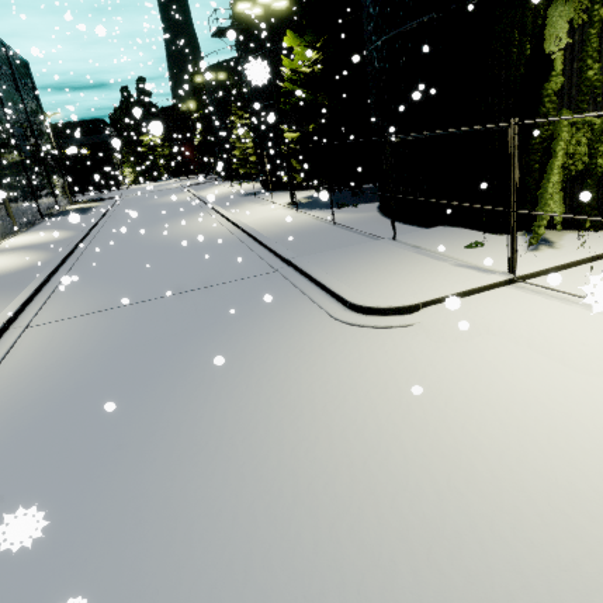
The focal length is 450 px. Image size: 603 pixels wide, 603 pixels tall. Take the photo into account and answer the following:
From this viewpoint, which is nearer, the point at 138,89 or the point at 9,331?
the point at 9,331

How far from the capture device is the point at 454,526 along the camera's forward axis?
395 cm

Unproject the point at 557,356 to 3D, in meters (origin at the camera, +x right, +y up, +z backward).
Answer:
(3.68, -0.80, -6.31)

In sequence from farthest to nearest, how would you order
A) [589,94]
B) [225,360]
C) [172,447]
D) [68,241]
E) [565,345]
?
[68,241] → [589,94] → [225,360] → [565,345] → [172,447]

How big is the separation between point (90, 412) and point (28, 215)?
35.2 meters

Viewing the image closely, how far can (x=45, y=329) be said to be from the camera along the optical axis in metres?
11.2

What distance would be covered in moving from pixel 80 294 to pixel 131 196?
4572 cm

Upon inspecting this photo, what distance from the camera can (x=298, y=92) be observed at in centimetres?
1413

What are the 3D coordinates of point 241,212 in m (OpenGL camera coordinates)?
(-3.56, 5.24, -27.05)

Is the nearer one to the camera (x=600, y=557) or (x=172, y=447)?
(x=600, y=557)

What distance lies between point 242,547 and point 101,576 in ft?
4.19

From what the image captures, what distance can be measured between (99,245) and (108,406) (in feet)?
61.8

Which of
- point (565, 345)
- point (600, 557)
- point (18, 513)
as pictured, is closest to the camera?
point (18, 513)

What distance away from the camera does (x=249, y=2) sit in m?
22.1

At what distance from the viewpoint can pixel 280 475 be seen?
16.3ft

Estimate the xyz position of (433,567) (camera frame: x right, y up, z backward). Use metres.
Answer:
(1.09, -2.18, -3.62)

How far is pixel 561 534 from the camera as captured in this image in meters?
3.70

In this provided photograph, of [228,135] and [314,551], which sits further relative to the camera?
[228,135]

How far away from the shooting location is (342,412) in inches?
232

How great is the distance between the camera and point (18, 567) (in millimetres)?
4367

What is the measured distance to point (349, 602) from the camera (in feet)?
11.4

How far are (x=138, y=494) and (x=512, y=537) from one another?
12.6 ft

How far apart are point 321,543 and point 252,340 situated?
16.1 feet
